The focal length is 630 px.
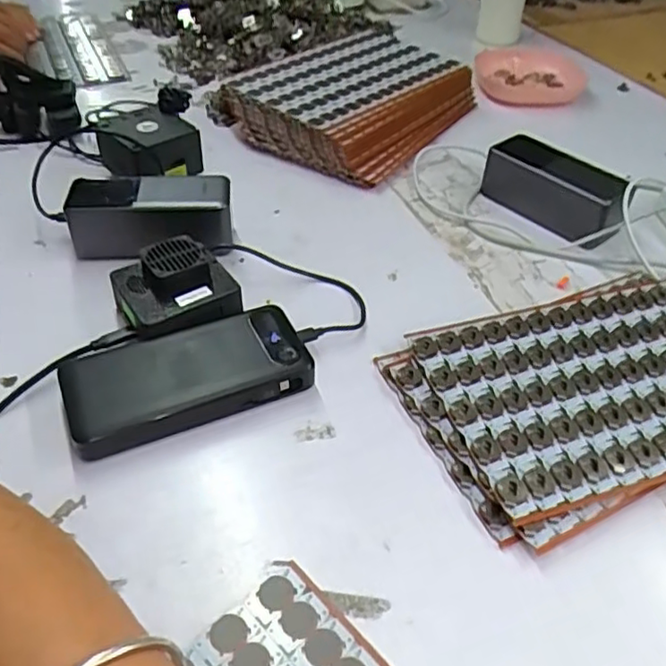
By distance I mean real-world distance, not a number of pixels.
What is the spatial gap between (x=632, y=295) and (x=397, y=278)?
18.9 cm

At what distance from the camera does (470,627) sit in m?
0.322

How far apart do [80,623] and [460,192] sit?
0.536 metres

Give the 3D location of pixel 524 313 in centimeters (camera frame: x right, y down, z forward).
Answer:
(14.6, -1.5, 48.2)

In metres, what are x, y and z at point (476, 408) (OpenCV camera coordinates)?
(0.093, 0.049, 0.410)

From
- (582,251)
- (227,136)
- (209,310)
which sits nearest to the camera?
(209,310)

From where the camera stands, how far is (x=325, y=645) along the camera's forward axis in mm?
311

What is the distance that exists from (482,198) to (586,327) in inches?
8.66

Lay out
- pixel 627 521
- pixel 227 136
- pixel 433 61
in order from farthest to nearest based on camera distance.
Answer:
pixel 433 61, pixel 227 136, pixel 627 521

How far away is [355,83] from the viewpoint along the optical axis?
0.774m

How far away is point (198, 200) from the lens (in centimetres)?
50.9

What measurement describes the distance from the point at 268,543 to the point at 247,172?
404 mm

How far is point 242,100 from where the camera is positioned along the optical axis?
725 millimetres

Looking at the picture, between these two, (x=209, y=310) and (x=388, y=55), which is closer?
(x=209, y=310)

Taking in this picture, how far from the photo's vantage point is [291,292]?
517 millimetres

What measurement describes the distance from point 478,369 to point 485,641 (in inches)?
7.04

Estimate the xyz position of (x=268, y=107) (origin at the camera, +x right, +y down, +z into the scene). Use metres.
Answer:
(-0.072, -0.250, 0.699)

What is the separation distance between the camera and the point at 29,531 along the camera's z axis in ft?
0.967

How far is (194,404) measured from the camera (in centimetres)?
39.6

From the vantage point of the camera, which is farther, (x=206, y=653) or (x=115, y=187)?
(x=115, y=187)

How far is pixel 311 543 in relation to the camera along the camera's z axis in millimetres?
351

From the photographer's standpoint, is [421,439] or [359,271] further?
[359,271]

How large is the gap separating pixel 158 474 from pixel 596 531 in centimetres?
25.8
